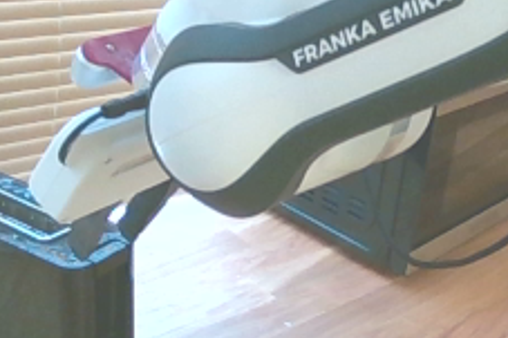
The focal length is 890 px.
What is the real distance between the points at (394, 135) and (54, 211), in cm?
22.7
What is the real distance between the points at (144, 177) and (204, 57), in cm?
21.3
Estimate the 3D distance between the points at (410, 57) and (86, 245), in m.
0.377
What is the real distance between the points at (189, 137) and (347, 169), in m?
0.097
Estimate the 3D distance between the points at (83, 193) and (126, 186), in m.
0.045
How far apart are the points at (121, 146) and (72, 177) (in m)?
0.036
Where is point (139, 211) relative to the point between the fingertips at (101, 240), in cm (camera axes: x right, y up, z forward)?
2.9, 2.3, 0.3
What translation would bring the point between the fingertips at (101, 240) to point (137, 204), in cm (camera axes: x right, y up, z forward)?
2.8, 2.9, 0.2
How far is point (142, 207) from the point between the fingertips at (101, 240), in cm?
4.2
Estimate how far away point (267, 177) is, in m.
0.431
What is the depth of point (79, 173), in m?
0.548
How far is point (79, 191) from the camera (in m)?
0.558
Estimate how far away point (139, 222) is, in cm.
71.9
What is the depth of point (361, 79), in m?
0.395
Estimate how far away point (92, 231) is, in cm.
64.9
